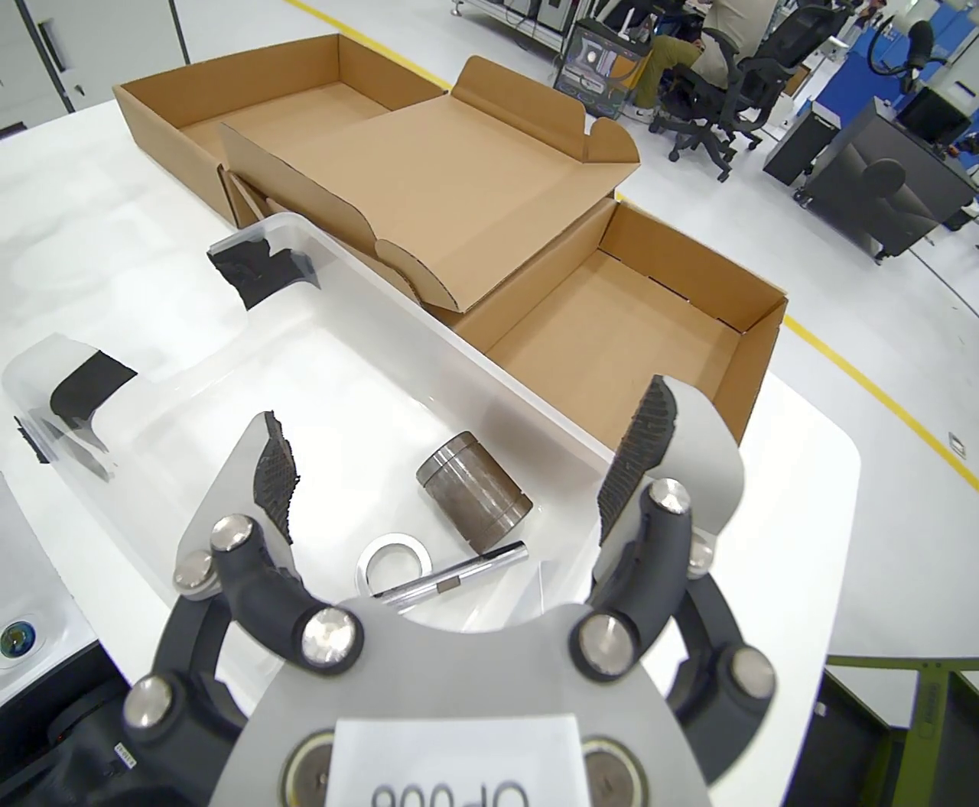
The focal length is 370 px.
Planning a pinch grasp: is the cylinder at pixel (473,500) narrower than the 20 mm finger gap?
nope
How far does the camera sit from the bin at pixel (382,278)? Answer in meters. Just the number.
0.25
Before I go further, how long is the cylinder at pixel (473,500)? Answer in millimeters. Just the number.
72
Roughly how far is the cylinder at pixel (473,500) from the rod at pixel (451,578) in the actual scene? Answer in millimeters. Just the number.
59
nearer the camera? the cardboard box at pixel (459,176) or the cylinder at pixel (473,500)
cylinder
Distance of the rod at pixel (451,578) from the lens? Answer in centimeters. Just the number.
25
